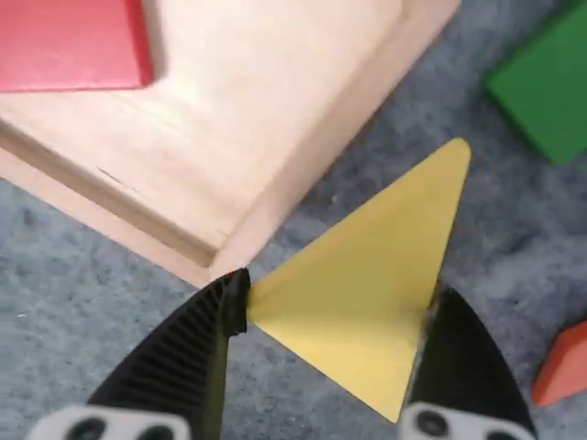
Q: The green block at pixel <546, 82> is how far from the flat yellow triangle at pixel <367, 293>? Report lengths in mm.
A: 78 mm
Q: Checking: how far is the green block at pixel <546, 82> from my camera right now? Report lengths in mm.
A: 117 mm
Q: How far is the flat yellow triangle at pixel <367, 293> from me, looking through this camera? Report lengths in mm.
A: 107 mm
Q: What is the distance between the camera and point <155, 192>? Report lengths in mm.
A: 144 mm
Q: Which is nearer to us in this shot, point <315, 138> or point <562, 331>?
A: point <315, 138>
